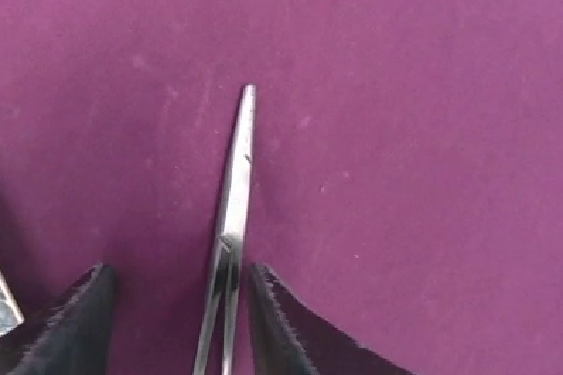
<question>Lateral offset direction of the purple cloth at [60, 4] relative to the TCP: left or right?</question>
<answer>left</answer>
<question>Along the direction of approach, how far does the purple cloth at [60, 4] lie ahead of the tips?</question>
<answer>4.1cm</answer>
